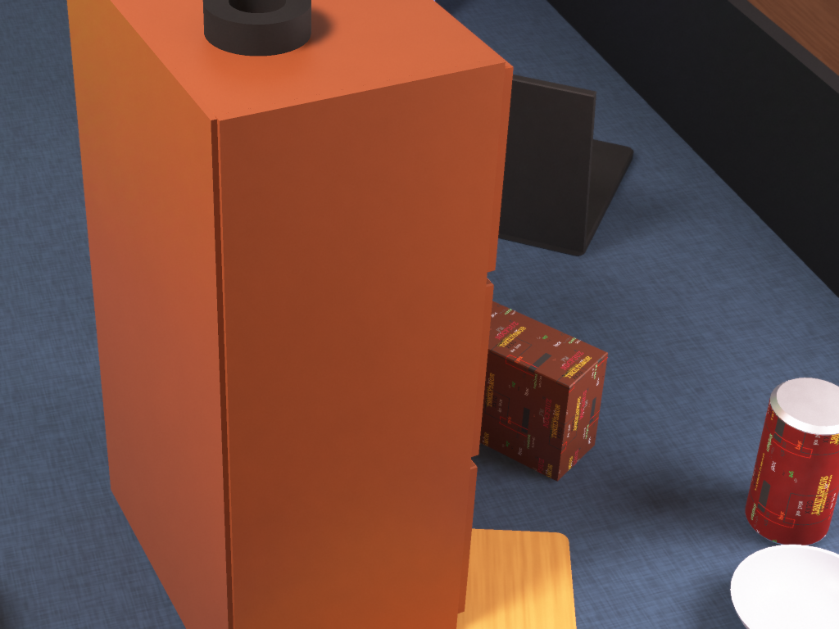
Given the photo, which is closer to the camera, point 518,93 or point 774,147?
point 518,93

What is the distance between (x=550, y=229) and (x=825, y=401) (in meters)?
0.420

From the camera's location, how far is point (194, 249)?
2.930 feet

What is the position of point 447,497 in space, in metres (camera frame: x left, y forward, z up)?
(-0.019, 1.060, -0.122)

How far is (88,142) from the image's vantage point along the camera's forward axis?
41.30 inches

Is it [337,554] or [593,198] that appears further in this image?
[593,198]

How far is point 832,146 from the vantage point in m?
1.487

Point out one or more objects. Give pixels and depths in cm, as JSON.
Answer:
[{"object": "can", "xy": [796, 463], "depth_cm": 118.7}]

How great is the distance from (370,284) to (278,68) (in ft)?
0.457

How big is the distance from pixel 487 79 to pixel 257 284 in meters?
0.170

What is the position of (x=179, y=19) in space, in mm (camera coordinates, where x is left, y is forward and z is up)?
(137, 906, 168)

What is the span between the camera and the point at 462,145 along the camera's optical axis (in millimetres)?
898

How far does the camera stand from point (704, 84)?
169.3 centimetres

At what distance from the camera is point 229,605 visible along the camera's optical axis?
1020 millimetres

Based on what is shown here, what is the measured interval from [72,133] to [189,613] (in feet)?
2.443

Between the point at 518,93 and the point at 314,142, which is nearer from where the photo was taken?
the point at 314,142

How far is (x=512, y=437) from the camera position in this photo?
129.5 centimetres

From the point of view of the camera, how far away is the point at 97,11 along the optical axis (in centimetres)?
95.2
